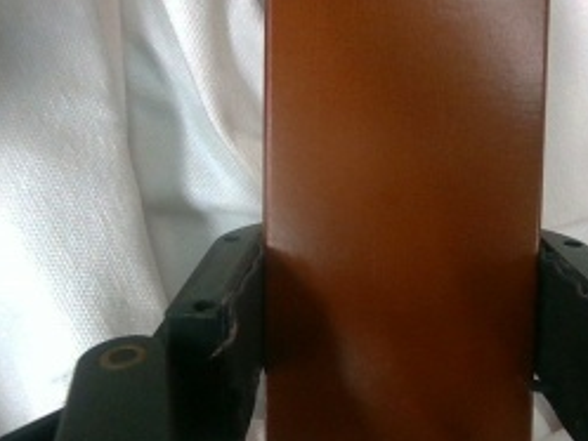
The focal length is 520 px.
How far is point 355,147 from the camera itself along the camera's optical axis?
0.299ft

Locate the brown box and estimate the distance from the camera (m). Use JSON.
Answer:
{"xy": [402, 196], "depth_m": 0.090}

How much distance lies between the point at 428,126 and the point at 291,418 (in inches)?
2.31

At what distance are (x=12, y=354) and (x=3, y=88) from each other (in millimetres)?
59

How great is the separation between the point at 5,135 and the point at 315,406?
0.285 ft

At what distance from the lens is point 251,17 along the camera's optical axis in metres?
0.143

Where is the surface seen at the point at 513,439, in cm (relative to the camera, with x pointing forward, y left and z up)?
(8.7, -4.0, -4.0)

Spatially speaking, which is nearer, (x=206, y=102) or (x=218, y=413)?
(x=218, y=413)

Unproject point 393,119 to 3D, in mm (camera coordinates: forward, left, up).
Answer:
(90, -18, 18)

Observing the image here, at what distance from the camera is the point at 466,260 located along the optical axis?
88mm

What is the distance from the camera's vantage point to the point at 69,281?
12.0cm

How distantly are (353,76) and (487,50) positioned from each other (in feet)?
0.078

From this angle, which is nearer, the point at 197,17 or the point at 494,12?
the point at 494,12

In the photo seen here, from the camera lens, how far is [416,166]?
3.52 inches

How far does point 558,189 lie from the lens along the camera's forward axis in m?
0.146

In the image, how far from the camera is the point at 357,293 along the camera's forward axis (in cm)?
9.1

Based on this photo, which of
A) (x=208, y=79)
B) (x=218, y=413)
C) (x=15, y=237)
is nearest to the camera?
(x=218, y=413)

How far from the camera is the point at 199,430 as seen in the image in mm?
77
